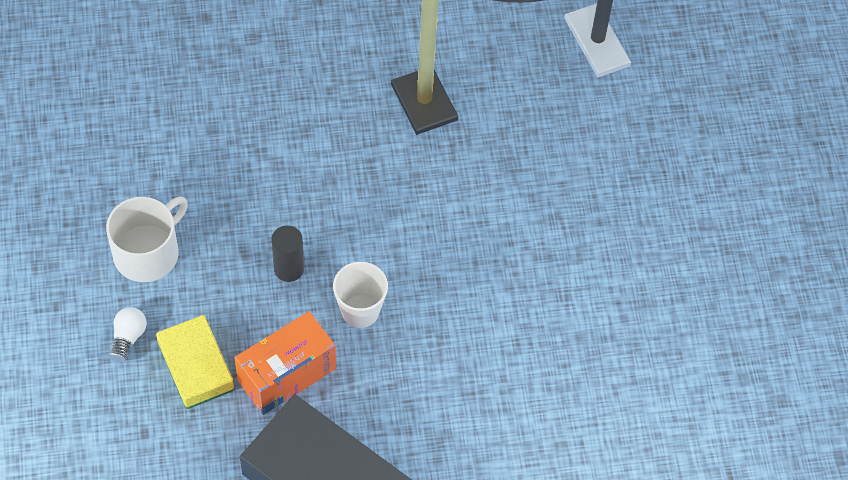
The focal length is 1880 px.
lens-to-bulb at (126, 332) distance (cm) = 250
d(the bulb at (126, 332), the cylinder at (287, 253)) (cm) = 24
point-to-point distance the mug at (144, 237)–the spot at pixel (801, 341) (cm) = 91
depth to the mug at (144, 237) (cm) = 261
